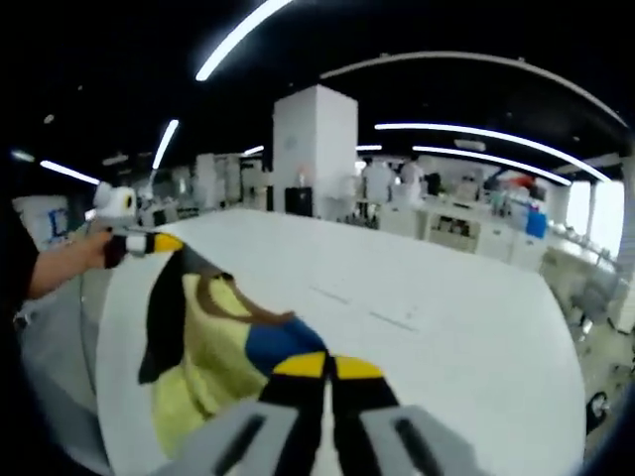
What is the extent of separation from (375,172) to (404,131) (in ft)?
14.136

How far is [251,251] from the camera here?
2.490 ft

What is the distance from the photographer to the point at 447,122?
3306mm

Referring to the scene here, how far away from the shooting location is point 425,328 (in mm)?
356

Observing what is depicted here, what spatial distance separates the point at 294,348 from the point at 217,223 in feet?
4.503

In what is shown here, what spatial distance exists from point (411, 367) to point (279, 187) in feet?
10.812

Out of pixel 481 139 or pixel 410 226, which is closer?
pixel 410 226

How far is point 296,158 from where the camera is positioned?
283.9 centimetres

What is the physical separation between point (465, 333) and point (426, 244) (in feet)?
1.911

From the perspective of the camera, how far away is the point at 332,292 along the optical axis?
0.494 m

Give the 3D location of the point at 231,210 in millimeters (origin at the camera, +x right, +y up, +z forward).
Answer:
(-871, 429, 1777)

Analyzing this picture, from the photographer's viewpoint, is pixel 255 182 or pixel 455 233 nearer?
pixel 455 233

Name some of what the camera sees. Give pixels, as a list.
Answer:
- garment [208,347]

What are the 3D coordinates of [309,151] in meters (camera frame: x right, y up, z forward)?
(-0.225, 1.495, 2.680)

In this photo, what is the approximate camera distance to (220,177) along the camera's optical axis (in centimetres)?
525.4

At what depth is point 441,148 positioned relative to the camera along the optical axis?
15.886ft

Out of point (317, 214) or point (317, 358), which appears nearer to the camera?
point (317, 358)

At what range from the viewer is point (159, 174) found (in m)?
4.025
